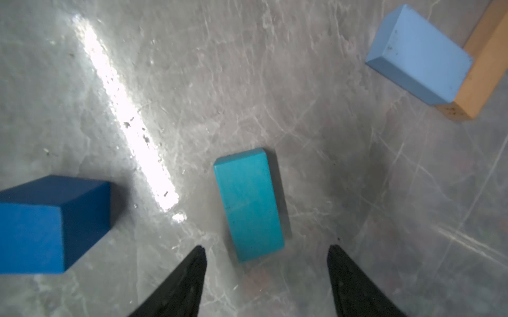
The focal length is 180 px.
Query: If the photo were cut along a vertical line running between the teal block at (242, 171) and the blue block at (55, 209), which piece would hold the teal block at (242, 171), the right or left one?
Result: right
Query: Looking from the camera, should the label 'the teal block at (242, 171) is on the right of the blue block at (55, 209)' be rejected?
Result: no
